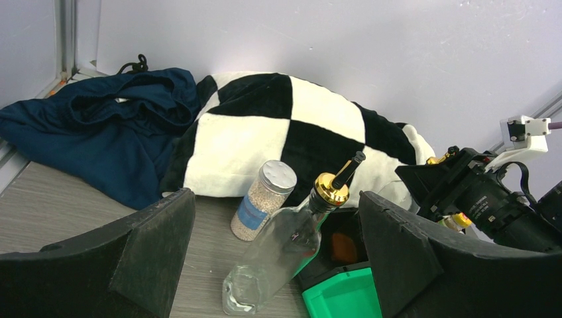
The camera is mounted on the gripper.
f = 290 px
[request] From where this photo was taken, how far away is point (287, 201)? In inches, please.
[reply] 21.7 inches
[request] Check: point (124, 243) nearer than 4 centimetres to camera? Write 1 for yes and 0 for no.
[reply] 0
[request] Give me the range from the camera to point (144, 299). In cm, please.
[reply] 9.4 centimetres
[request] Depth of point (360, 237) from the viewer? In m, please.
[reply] 0.550 metres
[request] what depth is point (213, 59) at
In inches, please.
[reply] 26.1 inches
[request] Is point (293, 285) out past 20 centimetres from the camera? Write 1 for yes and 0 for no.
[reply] 1
